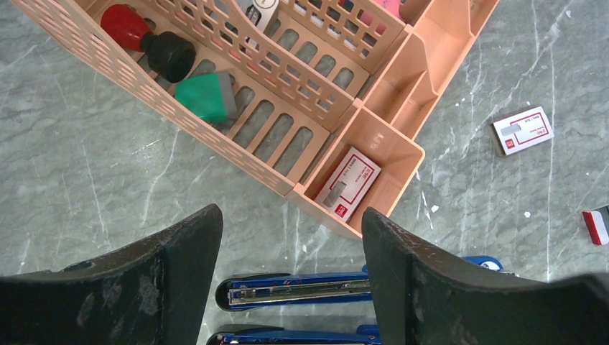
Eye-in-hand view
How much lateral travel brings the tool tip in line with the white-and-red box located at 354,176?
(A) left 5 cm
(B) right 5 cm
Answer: B
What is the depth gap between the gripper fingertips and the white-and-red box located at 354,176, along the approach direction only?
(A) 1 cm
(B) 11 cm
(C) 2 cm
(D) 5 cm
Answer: B
